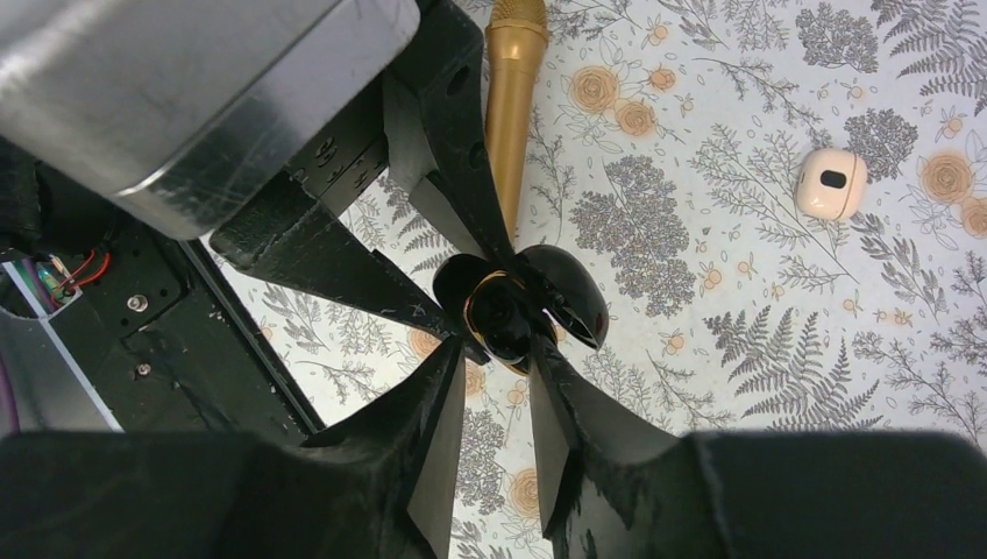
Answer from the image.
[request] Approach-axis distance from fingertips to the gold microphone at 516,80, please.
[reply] 275 mm
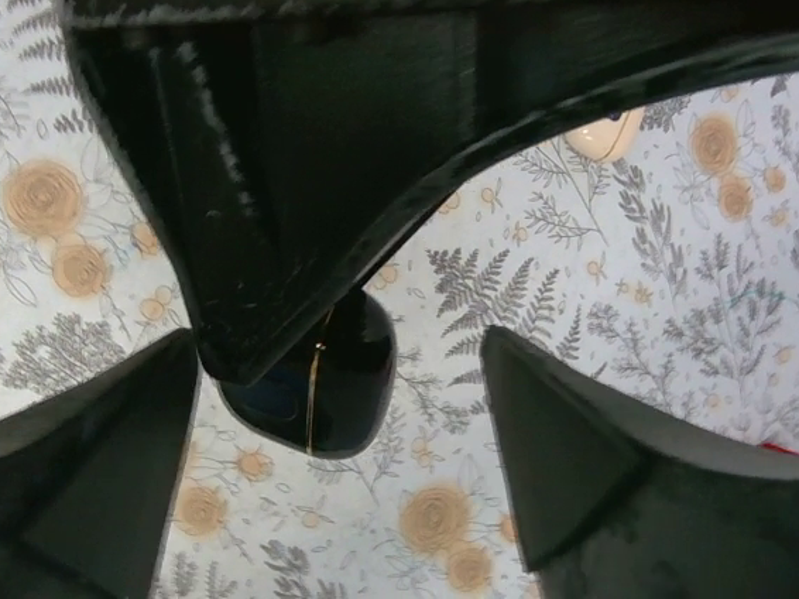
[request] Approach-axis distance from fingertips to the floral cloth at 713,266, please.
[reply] 188 mm
